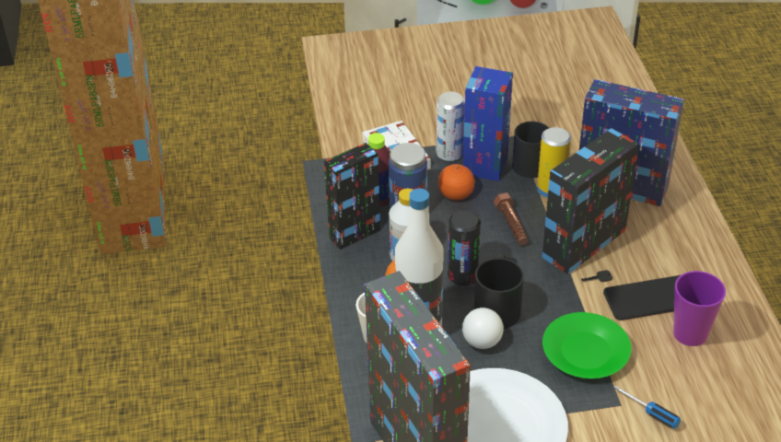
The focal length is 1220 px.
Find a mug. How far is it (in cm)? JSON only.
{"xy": [528, 148], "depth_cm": 227.6}
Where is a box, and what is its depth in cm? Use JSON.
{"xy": [353, 195], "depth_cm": 212.3}
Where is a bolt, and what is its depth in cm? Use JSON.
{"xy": [510, 216], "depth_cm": 220.9}
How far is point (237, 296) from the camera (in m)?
3.330
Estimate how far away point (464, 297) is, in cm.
209.4
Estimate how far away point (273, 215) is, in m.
3.572
